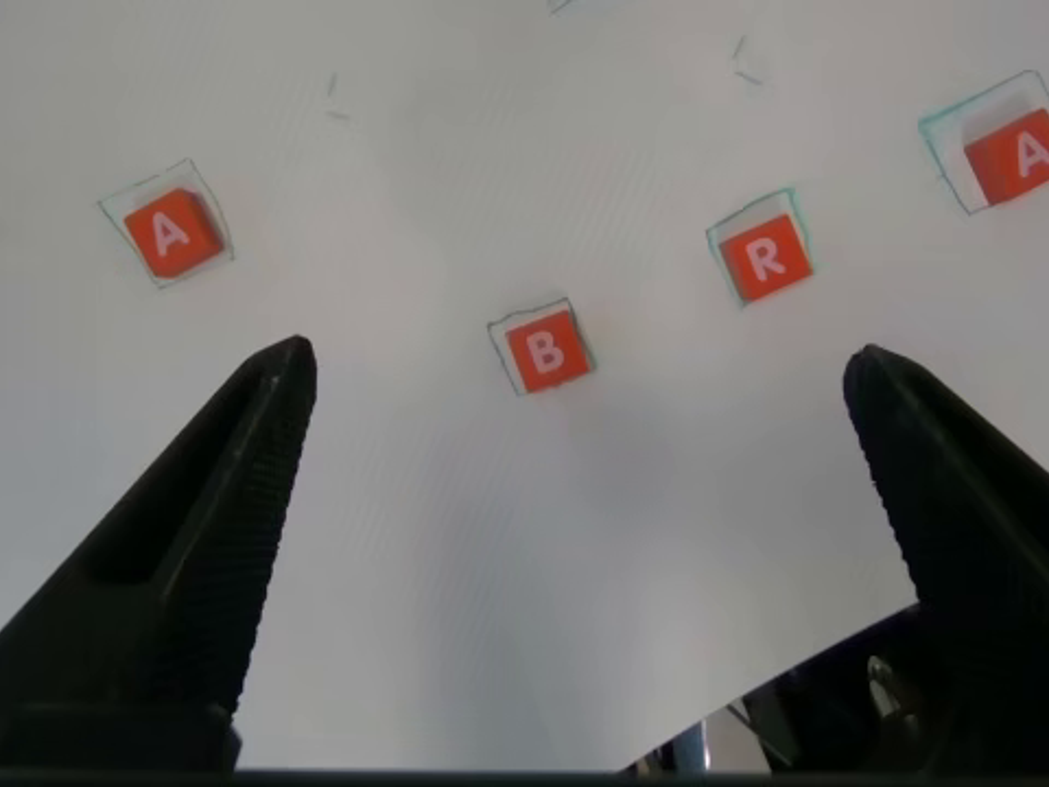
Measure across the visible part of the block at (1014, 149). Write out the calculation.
True size: about 2.8 cm
Edge pixels: (1003, 128), (1033, 186)
Apparent size = sqrt((1033 - 1003)^2 + (186 - 128)^2) = 65 px
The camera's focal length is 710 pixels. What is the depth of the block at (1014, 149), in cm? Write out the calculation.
Distance = focal length * true size / apparent size = 710 * 2.8 / 65 = 30.6 cm
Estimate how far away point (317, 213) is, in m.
0.324
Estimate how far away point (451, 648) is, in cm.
34.2
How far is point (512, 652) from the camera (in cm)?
34.1
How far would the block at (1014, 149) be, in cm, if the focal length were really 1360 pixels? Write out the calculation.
Distance = focal length * true size / apparent size = 1360 * 2.8 / 65 = 58.6 cm
